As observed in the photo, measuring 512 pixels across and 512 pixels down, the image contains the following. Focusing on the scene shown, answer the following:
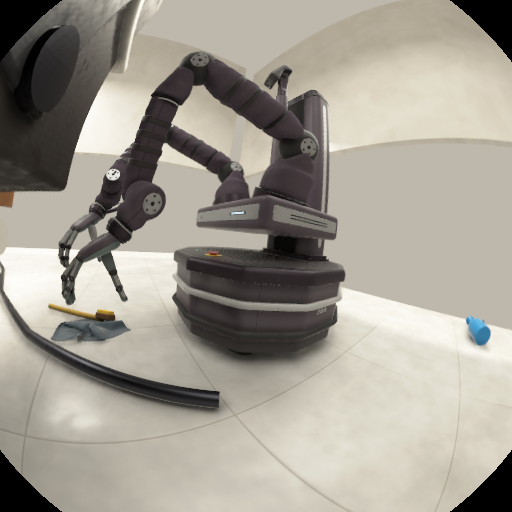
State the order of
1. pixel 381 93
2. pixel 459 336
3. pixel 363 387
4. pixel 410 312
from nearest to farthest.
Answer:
pixel 363 387 → pixel 459 336 → pixel 410 312 → pixel 381 93

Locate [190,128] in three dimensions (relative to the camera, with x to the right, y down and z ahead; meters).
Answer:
(-0.919, -1.790, 2.202)

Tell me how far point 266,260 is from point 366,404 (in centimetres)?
44.3

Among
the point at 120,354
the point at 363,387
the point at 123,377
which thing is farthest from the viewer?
the point at 120,354

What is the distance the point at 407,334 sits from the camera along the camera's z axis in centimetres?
59.0

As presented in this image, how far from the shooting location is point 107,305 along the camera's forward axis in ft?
1.969

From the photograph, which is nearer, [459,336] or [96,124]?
[459,336]

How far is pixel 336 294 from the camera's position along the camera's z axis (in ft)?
1.717

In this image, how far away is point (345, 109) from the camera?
1.338 metres

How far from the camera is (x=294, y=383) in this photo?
371 mm

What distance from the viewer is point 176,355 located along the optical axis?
0.425 metres

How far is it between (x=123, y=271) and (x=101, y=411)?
1.197m

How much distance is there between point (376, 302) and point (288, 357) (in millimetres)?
899

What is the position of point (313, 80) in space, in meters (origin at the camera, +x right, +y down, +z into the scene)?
(0.695, -2.122, 1.583)

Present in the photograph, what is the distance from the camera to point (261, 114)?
0.379 m

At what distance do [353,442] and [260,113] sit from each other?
70.3cm

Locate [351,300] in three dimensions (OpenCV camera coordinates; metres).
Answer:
(0.598, 0.279, 1.090)

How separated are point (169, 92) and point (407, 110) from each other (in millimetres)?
1700

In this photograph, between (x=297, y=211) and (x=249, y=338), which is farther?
(x=297, y=211)

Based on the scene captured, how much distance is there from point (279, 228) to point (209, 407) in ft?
1.318

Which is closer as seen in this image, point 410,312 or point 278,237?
point 278,237

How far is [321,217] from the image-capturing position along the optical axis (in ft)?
1.727

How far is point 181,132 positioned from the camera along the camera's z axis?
2.109ft
